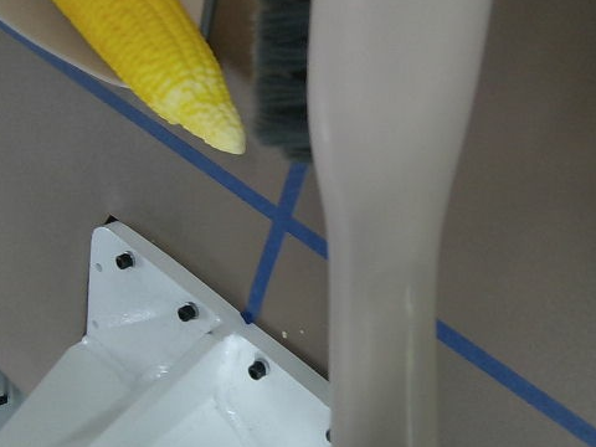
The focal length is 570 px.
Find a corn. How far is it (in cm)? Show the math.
Location: (118, 0)
Edge pixels: (113, 67), (182, 9)
Apparent size = √((182 − 113)² + (67 − 9)²) = 90 px
Actual size ≈ 4.1 cm
Depth = focal length × actual size / apparent size = 570 × 4.1 / 90 = 26.0 cm
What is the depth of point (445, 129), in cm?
9.5
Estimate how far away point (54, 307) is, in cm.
50.2
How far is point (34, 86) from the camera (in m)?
0.395
